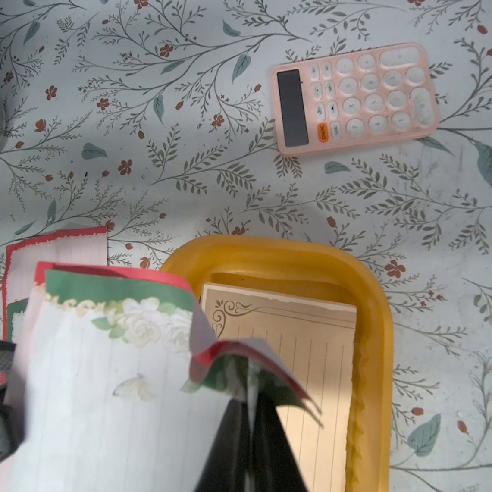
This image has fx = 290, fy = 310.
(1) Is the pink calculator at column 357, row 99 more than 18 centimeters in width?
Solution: No.
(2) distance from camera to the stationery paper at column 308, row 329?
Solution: 24 centimeters.
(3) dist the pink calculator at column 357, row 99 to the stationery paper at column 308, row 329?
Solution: 20 centimeters.
